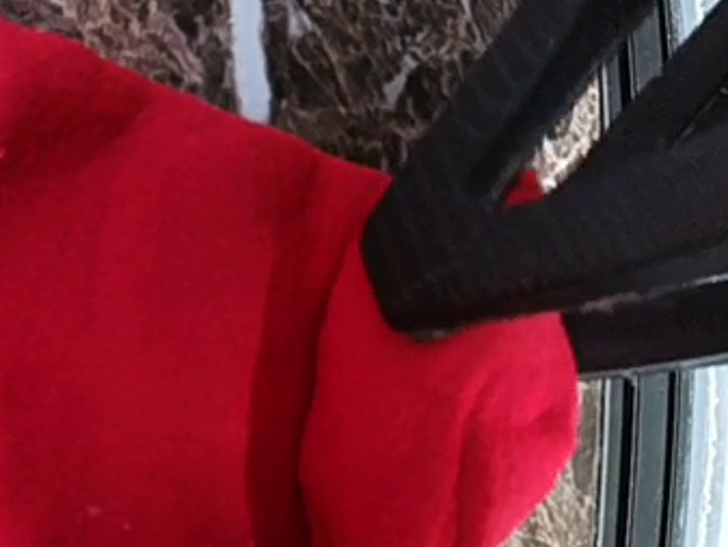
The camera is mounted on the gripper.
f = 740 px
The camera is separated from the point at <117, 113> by 7 cm.
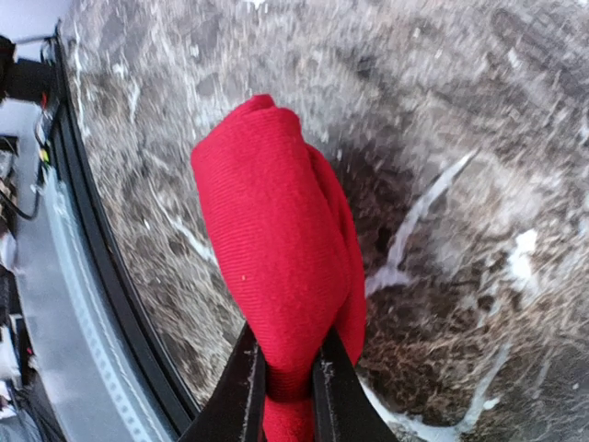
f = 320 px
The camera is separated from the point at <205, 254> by 15 cm.
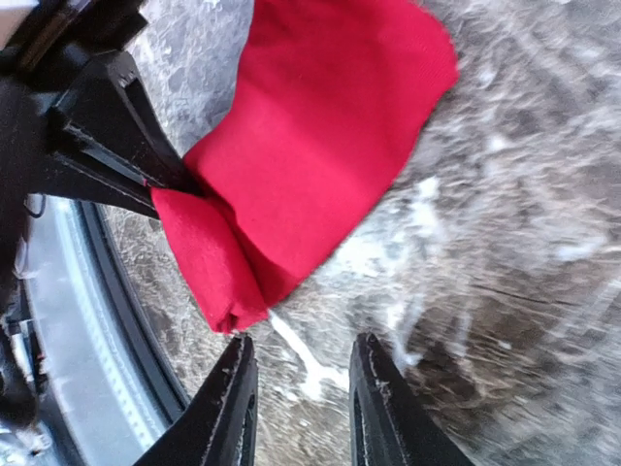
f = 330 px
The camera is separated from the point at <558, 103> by 7 cm.
